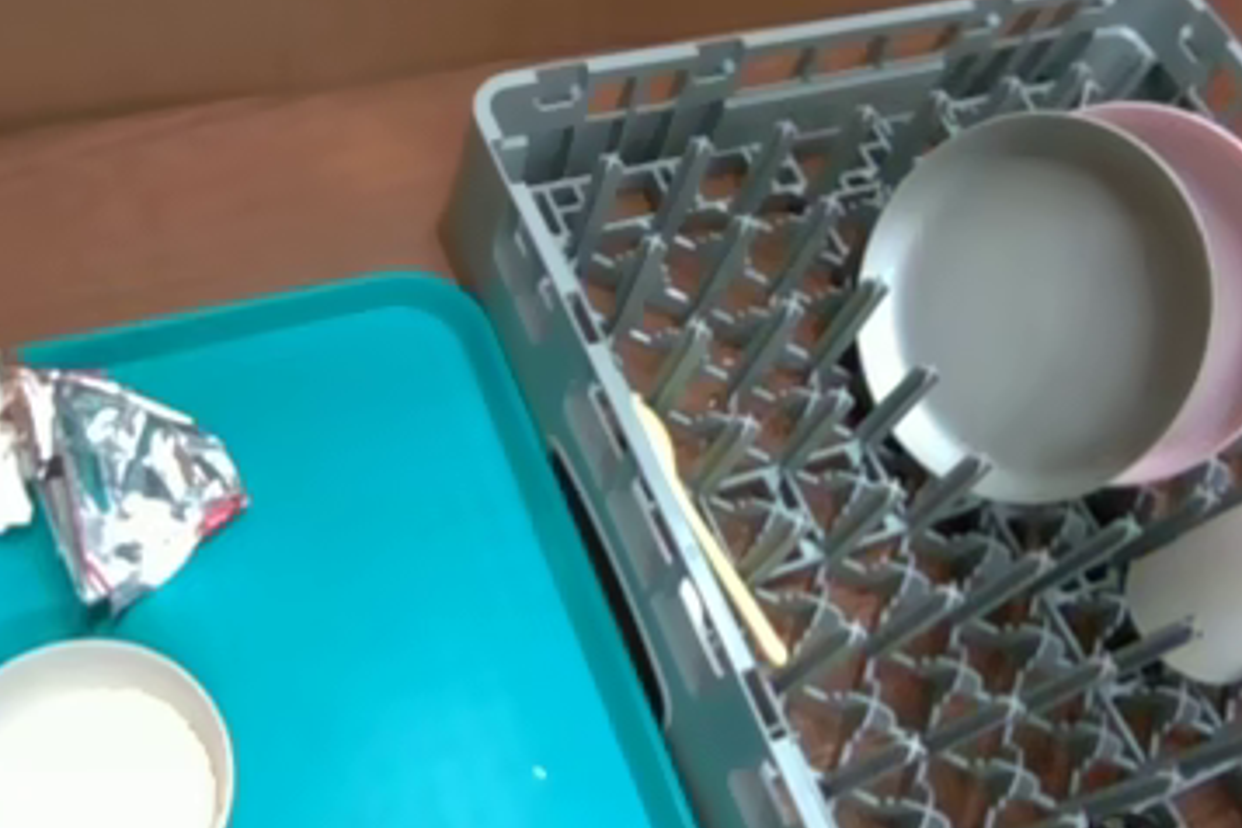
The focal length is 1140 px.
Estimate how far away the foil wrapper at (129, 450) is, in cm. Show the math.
True span ~ 7.4 cm
Edges: (36, 493), (191, 423)
Apparent span = sqrt((191 - 36)**2 + (493 - 423)**2) = 170 px
Distance from the camera = focal length * true span / apparent span = 1140 * 7.4 / 170 = 49.6 cm
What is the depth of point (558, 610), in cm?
55.7
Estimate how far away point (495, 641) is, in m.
0.545
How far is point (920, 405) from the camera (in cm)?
59.8
